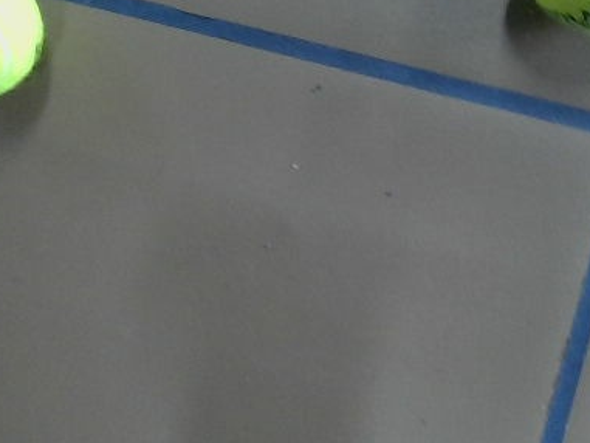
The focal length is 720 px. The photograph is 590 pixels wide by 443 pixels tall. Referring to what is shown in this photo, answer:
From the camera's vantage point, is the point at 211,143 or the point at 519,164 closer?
the point at 519,164

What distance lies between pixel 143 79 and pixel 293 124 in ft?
0.272

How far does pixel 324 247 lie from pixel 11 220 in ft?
0.548

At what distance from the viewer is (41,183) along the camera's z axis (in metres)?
0.390

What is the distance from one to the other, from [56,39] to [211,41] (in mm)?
83

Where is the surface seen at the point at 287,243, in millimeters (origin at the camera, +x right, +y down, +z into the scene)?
(-4, 12, 368)

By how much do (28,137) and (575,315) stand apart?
297 mm

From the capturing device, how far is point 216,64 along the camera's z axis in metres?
0.378

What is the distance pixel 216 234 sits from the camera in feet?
1.227

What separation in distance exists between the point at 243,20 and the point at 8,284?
0.186 metres

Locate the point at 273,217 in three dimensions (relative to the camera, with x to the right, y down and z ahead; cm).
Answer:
(-1.1, -0.2, 37.0)

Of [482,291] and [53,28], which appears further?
[53,28]

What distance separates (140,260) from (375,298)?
0.124 metres

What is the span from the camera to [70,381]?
383mm

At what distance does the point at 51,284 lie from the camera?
38.7 cm

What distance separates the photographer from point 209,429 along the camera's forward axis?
37.0cm

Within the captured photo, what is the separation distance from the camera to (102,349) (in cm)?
38.1

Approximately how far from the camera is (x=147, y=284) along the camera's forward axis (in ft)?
1.242

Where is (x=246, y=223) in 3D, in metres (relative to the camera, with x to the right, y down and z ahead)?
(-0.024, 0.001, 0.372)

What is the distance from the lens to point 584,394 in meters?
0.341
